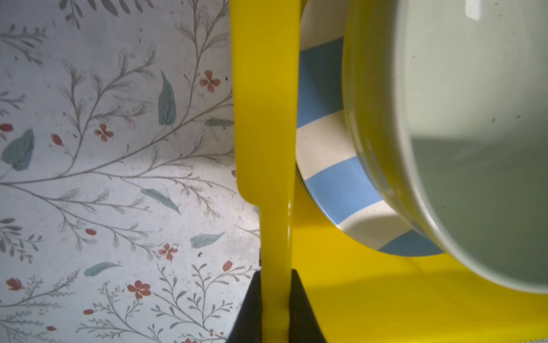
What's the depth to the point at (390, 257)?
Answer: 13.3 cm from the camera.
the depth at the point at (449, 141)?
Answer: Approximately 10.8 cm.
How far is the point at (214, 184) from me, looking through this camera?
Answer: Its depth is about 16.3 cm.
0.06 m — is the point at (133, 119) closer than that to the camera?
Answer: No
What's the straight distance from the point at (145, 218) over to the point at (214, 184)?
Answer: I'd say 6.4 cm.
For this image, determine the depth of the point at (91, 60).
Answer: The depth is 13.3 cm.
